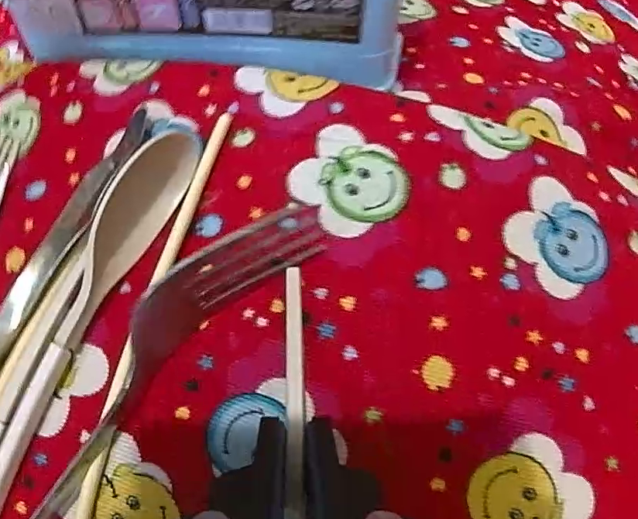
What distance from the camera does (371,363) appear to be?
129 mm

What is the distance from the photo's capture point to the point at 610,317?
134 millimetres

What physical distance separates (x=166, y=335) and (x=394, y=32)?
142 mm

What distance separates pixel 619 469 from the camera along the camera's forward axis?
0.358ft

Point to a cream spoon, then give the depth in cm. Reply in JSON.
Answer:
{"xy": [142, 208], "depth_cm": 14.8}

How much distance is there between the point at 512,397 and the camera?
0.402 ft

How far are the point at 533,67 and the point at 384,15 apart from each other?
0.322ft

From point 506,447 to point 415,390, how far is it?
31mm

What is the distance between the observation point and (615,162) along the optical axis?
0.602ft

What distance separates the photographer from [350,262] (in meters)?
0.145

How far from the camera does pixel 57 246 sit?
0.144 m

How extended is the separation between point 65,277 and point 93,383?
0.035 metres

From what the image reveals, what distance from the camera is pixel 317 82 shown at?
0.174m

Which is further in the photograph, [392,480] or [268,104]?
[268,104]

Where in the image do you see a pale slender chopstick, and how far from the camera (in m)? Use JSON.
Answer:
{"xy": [295, 331], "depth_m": 0.132}

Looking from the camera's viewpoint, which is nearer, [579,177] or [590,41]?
[579,177]

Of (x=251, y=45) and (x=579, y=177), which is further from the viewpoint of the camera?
(x=251, y=45)

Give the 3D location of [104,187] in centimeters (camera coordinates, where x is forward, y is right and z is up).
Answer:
(15.4, -7.5, 2.7)

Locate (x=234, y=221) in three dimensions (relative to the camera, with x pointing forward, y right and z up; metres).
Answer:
(0.153, -0.027, 0.012)
